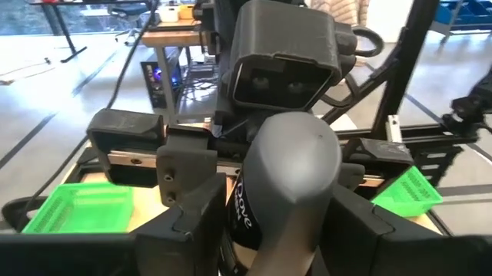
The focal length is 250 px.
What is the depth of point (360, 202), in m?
0.08
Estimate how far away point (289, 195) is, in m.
0.07
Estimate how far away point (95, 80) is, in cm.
320.4
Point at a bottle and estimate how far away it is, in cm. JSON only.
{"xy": [288, 176], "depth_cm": 7.0}
